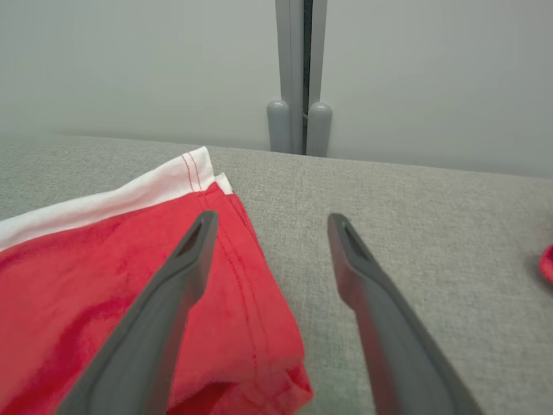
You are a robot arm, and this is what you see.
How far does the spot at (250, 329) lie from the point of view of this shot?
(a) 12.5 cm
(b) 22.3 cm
a
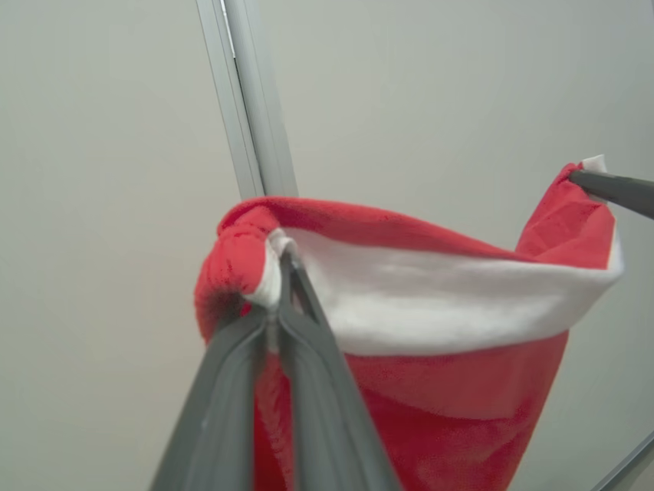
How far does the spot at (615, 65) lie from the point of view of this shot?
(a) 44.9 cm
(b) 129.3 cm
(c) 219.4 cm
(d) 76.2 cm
d
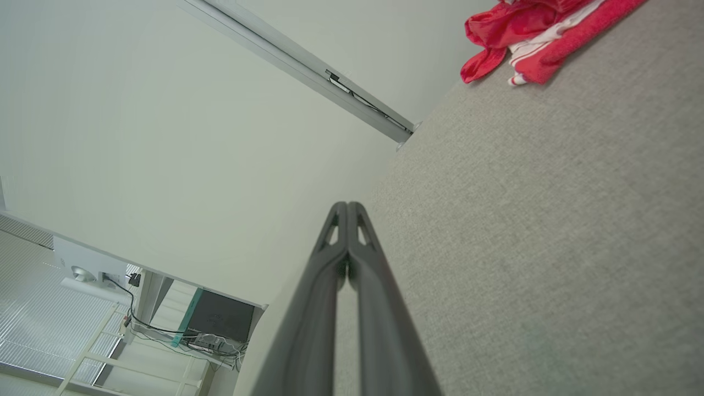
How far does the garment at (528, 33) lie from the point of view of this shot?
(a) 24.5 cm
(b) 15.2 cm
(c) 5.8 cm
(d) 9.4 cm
a
